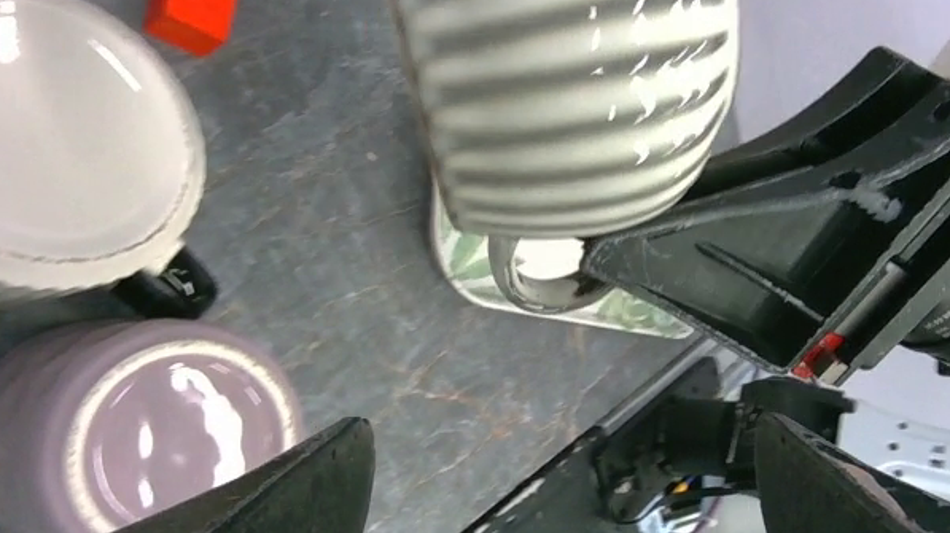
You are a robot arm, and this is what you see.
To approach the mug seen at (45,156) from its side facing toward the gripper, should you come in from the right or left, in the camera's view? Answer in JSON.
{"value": "right"}

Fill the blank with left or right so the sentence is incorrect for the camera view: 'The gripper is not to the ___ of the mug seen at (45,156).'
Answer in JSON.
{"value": "right"}

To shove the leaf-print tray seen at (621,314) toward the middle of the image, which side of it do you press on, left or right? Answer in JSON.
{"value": "right"}

